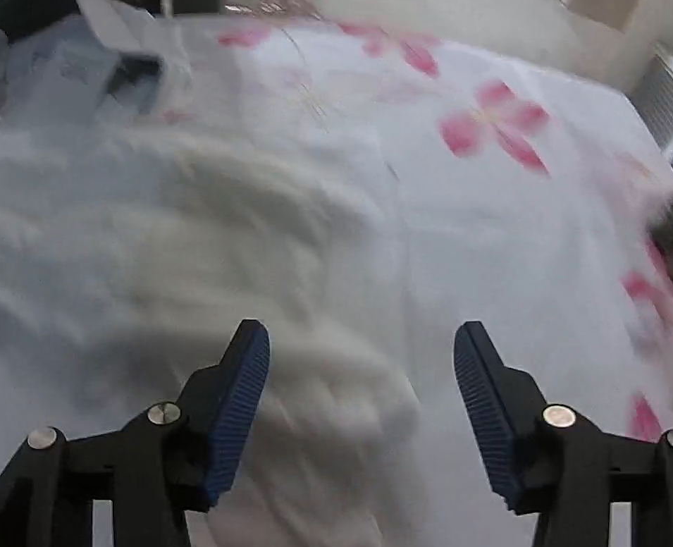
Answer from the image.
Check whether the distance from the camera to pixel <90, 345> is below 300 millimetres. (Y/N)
Y.

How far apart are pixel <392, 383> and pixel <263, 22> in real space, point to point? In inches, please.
Just about 13.2 inches.

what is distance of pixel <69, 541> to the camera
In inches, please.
Maybe 2.2 inches.

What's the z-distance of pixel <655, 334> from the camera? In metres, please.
Roughly 0.201 metres from the viewpoint.

